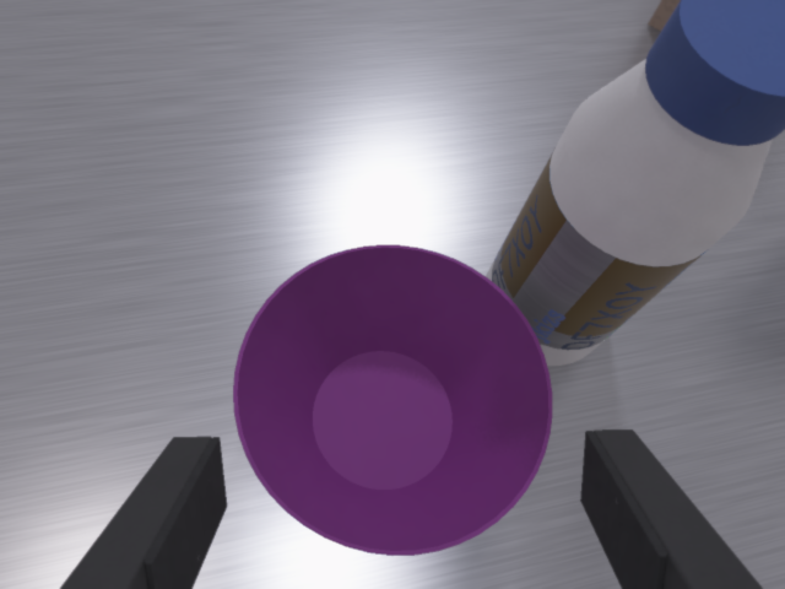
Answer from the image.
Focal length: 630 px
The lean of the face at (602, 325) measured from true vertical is 0°.
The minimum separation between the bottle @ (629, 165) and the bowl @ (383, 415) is 0.7 centimetres.
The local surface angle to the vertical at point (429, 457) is 90°.
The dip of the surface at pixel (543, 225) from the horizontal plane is 90°.
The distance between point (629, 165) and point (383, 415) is 10.2 centimetres.
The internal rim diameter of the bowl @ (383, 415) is 7.9 centimetres.
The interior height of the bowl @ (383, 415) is 3.4 centimetres.
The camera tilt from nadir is 27°.
